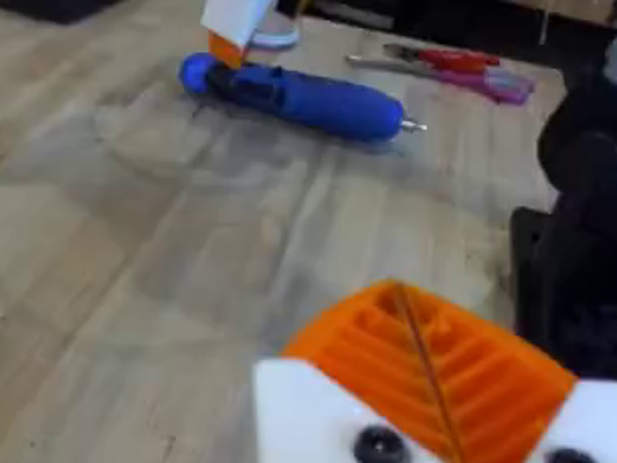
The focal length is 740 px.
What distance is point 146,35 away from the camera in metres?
0.801

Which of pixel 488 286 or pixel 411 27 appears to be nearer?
pixel 488 286

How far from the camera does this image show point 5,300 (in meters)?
0.406

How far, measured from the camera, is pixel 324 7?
1.789 meters

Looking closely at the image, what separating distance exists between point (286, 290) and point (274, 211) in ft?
0.310

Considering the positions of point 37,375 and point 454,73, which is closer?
point 37,375

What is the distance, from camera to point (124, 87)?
680mm

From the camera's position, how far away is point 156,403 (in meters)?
0.364

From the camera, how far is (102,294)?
1.400 feet

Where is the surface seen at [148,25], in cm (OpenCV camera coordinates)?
(-18.2, -23.4, 83.2)

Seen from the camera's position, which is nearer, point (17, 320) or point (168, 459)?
point (168, 459)

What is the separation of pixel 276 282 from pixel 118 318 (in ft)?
0.355

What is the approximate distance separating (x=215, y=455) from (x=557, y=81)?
0.700 meters

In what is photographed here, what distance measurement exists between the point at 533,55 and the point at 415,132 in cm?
137.3

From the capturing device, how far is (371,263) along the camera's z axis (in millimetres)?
510

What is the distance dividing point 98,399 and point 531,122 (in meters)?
0.566

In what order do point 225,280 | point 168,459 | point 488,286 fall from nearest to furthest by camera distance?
1. point 168,459
2. point 225,280
3. point 488,286

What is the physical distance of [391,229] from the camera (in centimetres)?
55.4

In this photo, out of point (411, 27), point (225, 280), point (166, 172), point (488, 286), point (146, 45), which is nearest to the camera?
point (225, 280)

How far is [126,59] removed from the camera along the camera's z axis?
0.737 metres

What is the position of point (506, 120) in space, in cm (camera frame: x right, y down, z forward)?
(19.5, -11.0, 77.4)

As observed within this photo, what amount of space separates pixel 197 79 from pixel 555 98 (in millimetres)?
413

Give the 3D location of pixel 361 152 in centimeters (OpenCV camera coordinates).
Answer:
(4.4, -6.8, 65.3)
